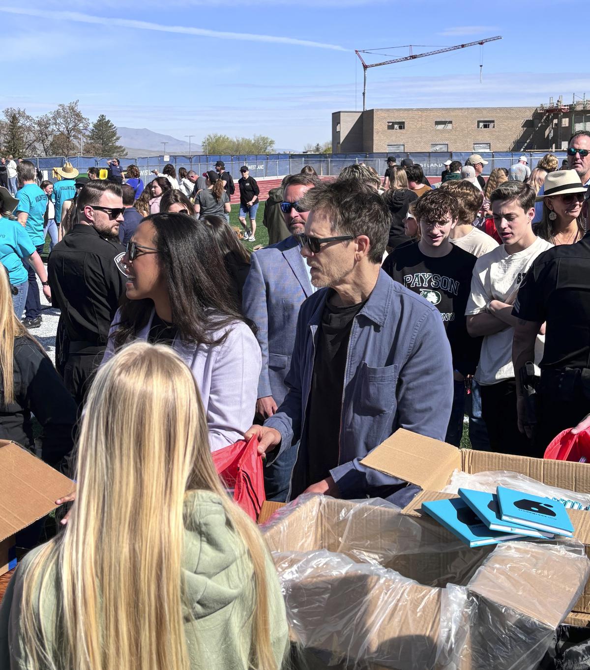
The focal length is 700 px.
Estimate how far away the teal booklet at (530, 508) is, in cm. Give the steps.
Endpoints: (497, 501), (571, 521)
Real size ≈ 20.9 cm
Apparent size = sqrt((571 - 497)^2 + (521 - 501)^2) = 77 px
Distance from the camera = focal length * real size / apparent size = 700 * 20.9 / 77 = 190.0 cm
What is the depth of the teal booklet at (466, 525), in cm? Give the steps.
Endpoints: (422, 504), (523, 538)
Real size ≈ 30.4 cm
Apparent size = sqrt((523 - 422)^2 + (538 - 504)^2) = 107 px
Distance from the camera = focal length * real size / apparent size = 700 * 30.4 / 107 = 198.9 cm
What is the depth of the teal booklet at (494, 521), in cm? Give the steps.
Endpoints: (459, 489), (552, 537)
Real size ≈ 29.0 cm
Apparent size = sqrt((552 - 459)^2 + (537 - 489)^2) = 105 px
Distance from the camera = focal length * real size / apparent size = 700 * 29.0 / 105 = 193.3 cm
